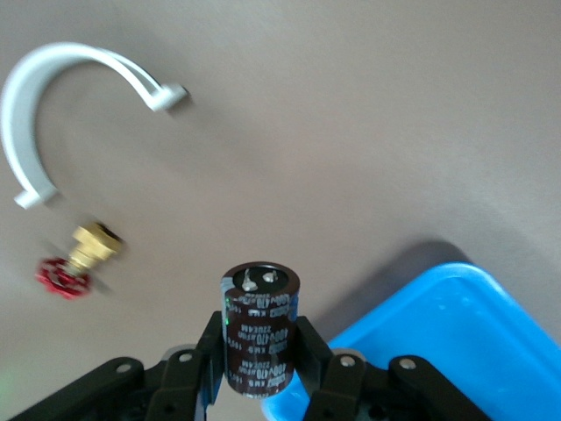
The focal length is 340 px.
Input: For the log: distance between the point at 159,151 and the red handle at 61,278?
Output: 16.2 cm.
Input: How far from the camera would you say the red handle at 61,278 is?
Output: 33.3 cm.
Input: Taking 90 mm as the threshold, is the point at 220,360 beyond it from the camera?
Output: Yes.
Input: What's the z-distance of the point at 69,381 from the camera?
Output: 42.1 cm.
